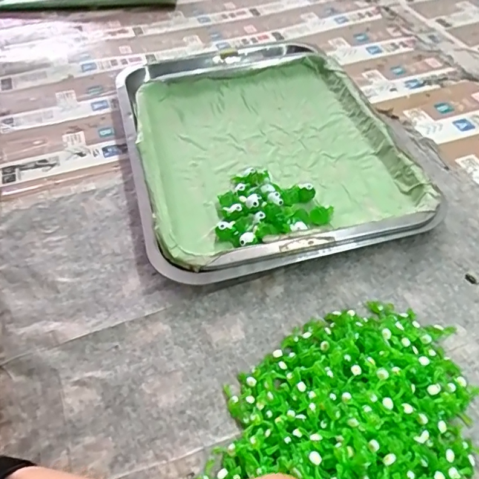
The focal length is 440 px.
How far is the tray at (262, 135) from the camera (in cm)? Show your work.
Endpoints: (145, 250), (436, 186)
Actual span ≈ 31.7 cm
Span in pixels = √((436 - 145)² + (250 - 186)²) = 298 px
Distance = focal length × actual span / span in pixels = 440 × 31.7 / 298 = 46.8 cm
